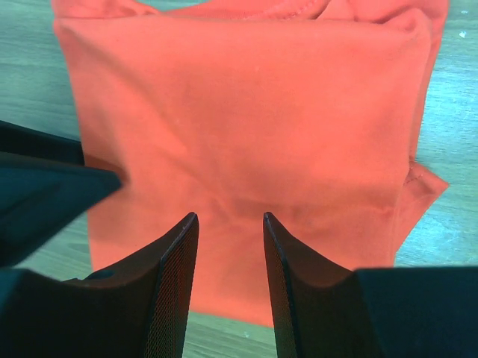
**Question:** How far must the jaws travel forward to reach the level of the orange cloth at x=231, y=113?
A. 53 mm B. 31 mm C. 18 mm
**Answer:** A

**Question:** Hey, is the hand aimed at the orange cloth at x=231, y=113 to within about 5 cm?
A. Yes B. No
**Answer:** A

